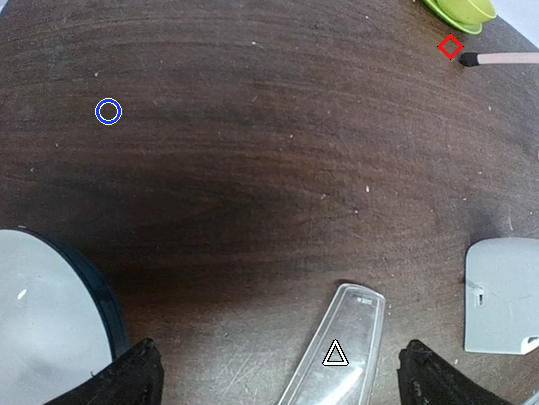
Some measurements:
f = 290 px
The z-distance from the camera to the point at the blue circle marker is 18 cm.
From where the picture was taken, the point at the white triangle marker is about 19 cm away.
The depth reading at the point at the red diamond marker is 30 cm.
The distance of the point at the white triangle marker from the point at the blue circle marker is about 24 cm.
